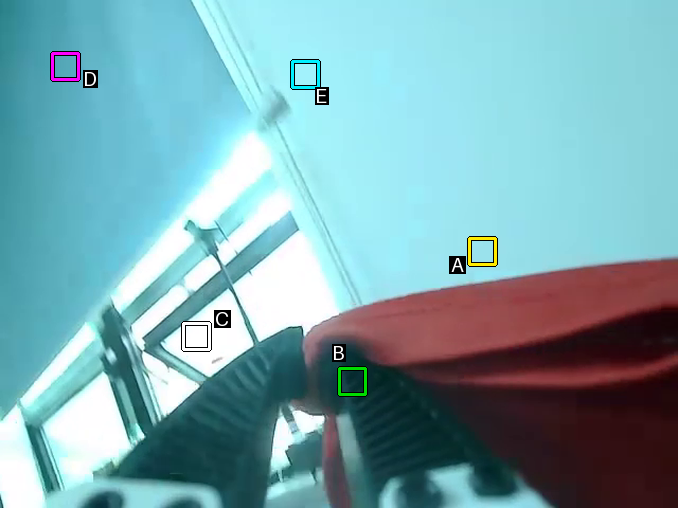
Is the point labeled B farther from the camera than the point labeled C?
Nope.
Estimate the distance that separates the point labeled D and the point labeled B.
123.2 cm.
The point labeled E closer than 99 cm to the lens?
Yep.
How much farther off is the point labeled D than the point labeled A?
43.1 cm.
